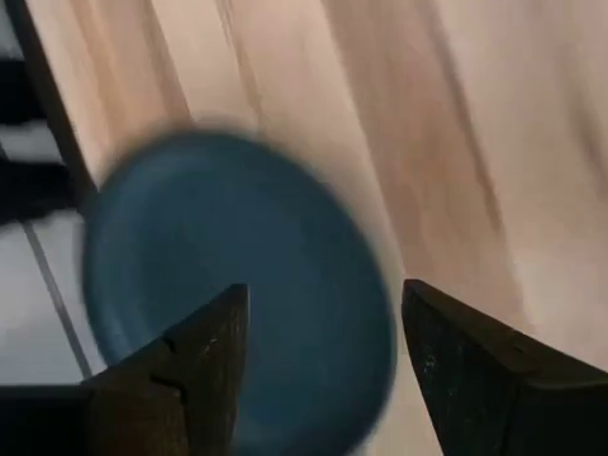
Input: Distance from camera: which is greater, pixel (367, 69) or pixel (202, 398)?
Output: pixel (367, 69)
Input: How far is pixel (290, 69) from me, looking through this camera in inches?
Output: 7.8
Input: Where along the depth axis is pixel (551, 379), counting from the camera in inches?
Output: 2.4
